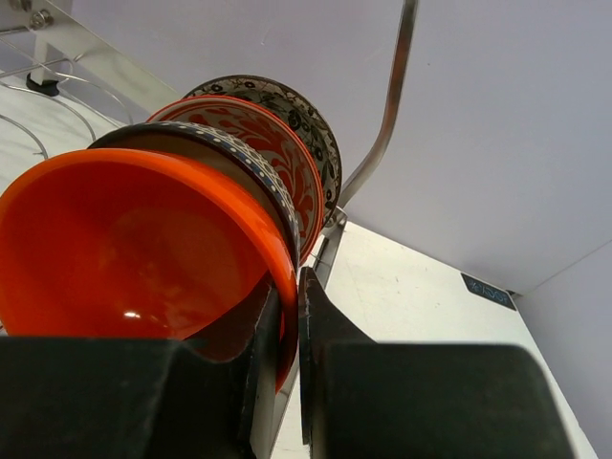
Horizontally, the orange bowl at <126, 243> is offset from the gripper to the left.
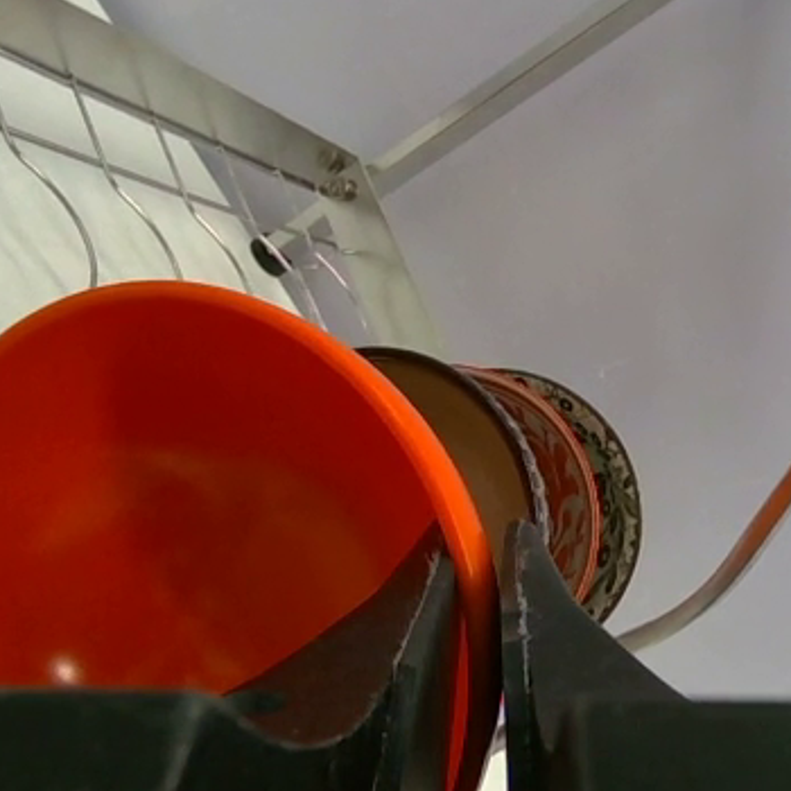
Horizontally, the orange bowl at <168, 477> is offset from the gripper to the left.
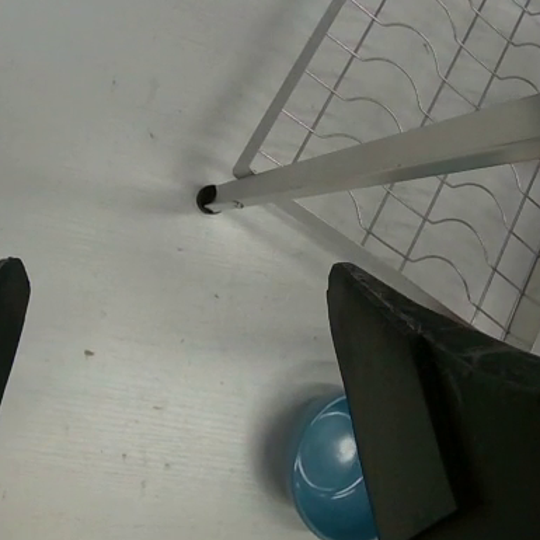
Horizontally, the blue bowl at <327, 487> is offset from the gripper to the right.
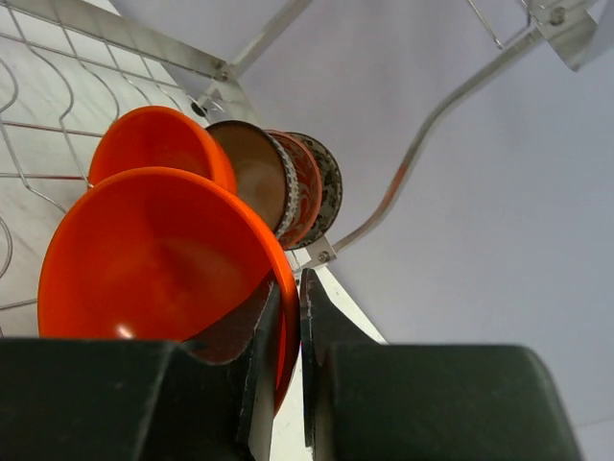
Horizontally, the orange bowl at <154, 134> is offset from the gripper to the left.
